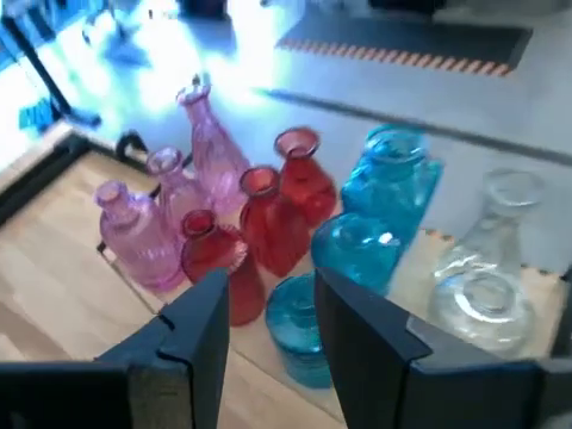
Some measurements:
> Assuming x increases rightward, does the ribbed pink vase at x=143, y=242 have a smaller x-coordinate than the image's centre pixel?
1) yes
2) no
1)
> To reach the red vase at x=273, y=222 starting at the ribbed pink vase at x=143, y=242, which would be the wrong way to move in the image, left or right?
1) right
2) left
2)
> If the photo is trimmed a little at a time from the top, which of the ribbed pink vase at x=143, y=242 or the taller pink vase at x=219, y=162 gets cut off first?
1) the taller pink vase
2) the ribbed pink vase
1)
